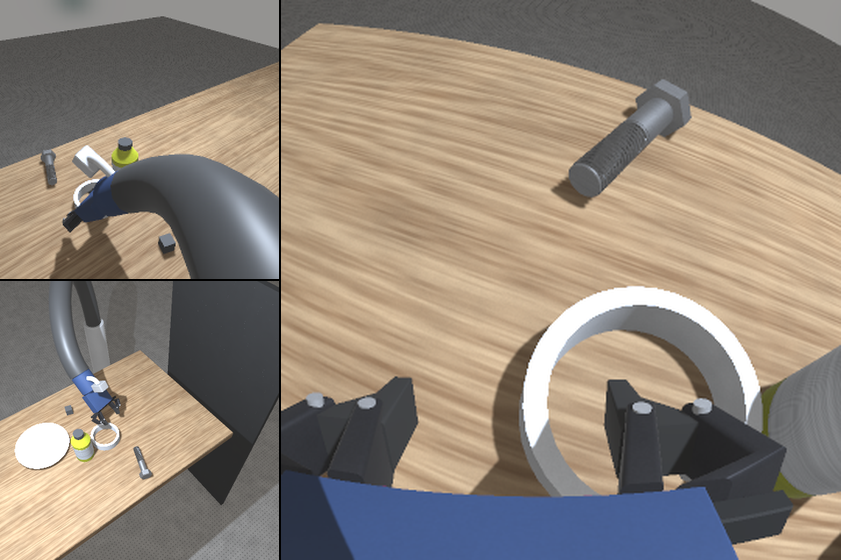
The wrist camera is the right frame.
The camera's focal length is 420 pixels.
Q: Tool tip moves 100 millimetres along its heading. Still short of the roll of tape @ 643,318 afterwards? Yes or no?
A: no
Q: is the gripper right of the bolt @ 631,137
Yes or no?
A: no
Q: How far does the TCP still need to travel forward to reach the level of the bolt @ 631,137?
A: approximately 11.9 centimetres
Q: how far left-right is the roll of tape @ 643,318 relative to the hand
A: 5.1 centimetres right
